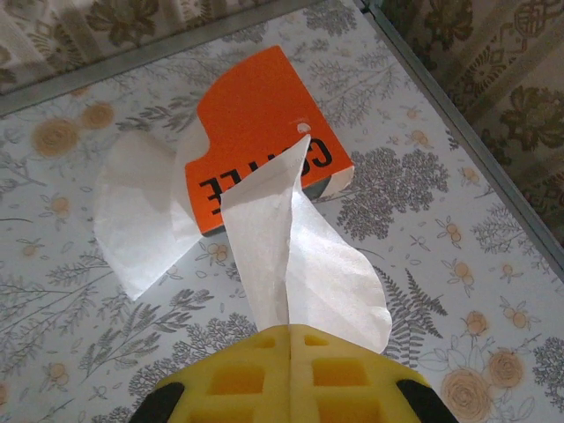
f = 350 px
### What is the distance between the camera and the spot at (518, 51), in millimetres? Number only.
312

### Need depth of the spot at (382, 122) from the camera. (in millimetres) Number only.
339

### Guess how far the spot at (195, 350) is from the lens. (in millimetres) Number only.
263

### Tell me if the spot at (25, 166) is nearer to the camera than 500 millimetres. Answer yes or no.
Yes

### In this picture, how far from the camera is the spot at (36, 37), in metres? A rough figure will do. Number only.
0.31

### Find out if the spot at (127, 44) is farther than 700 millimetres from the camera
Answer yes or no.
No

